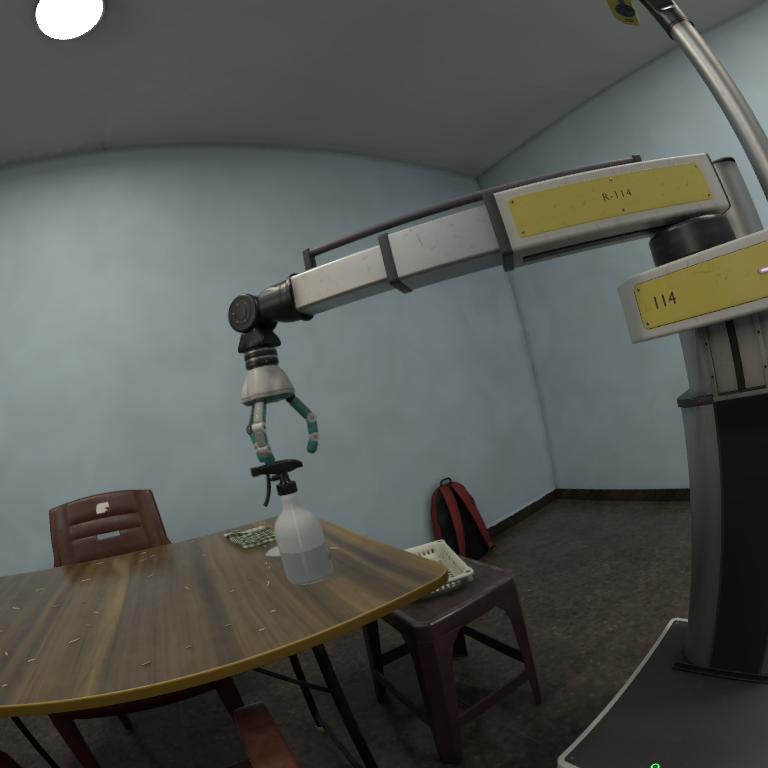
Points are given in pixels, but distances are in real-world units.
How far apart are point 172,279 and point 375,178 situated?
146.8 centimetres

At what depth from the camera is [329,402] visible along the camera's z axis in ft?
6.557

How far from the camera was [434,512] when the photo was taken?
2.140 metres

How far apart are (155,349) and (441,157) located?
2293mm

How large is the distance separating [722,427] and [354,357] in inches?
69.61

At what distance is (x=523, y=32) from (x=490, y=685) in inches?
111.37

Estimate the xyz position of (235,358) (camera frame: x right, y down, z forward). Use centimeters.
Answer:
(-70.0, -12.0, 178.7)

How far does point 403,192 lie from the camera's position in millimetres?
2490

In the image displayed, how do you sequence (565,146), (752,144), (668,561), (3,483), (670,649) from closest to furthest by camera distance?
(752,144)
(670,649)
(3,483)
(668,561)
(565,146)

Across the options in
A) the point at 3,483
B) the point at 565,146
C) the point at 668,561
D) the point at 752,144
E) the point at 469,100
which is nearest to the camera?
the point at 752,144

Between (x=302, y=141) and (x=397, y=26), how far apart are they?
0.964 metres

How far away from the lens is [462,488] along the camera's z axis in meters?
2.217

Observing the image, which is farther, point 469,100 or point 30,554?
point 469,100

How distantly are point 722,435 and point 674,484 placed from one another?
6.375 feet

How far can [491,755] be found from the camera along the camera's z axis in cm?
72.5

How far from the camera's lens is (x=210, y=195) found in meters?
1.816

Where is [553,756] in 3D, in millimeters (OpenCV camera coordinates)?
(446, 981, 651)

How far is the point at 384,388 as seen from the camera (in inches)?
85.61

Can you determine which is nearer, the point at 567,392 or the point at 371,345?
the point at 371,345

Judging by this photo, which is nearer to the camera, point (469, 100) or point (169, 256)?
point (169, 256)

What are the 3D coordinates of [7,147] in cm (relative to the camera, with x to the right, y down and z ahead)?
(-190.9, -119.9, 110.2)

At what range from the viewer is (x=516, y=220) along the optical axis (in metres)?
0.481

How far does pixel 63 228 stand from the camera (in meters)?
1.395
